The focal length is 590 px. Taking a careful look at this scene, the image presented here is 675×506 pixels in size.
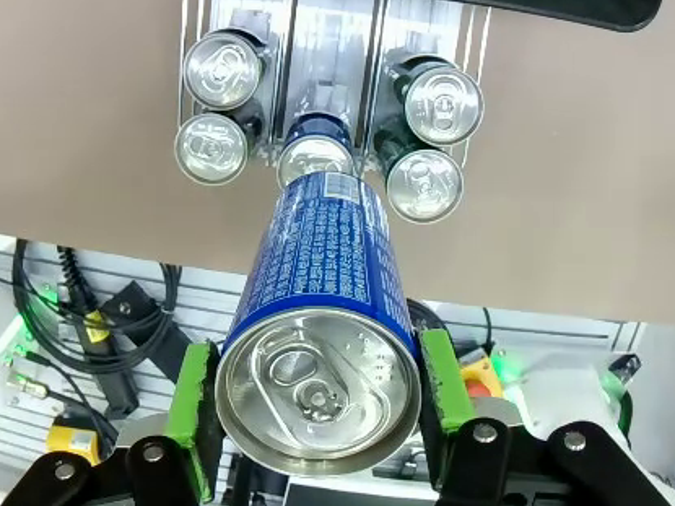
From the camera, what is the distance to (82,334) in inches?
28.64

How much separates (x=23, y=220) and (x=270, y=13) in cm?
32.9

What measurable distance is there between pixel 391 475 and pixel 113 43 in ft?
2.257

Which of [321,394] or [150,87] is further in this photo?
[150,87]

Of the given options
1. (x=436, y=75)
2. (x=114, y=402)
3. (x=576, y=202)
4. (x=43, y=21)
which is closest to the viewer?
(x=436, y=75)

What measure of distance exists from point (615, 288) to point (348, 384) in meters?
0.523

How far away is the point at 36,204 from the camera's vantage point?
0.541 metres

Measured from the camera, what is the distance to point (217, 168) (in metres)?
0.397

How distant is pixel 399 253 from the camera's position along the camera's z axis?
1.834 feet

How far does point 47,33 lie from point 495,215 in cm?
45.8

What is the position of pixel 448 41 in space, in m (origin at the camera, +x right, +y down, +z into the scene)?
(0.098, -0.181, 0.480)

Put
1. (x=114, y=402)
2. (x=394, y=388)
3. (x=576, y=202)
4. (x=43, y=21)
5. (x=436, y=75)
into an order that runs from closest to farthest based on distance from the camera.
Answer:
(x=394, y=388) < (x=436, y=75) < (x=43, y=21) < (x=576, y=202) < (x=114, y=402)

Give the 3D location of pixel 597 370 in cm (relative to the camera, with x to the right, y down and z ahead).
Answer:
(37.2, 16.7, 77.2)

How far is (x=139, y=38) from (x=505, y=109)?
0.337 meters

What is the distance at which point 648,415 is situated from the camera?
5.511 feet

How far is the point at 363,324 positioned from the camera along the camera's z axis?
141 mm

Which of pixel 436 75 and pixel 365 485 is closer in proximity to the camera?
pixel 436 75

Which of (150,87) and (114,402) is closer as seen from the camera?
(150,87)

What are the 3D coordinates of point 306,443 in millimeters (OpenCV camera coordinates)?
(-8, 50, 149)

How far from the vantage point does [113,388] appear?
75.9 cm

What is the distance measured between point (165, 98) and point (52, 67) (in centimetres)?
11.7

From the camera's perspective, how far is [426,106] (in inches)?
14.51

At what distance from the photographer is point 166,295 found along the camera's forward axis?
71.6cm
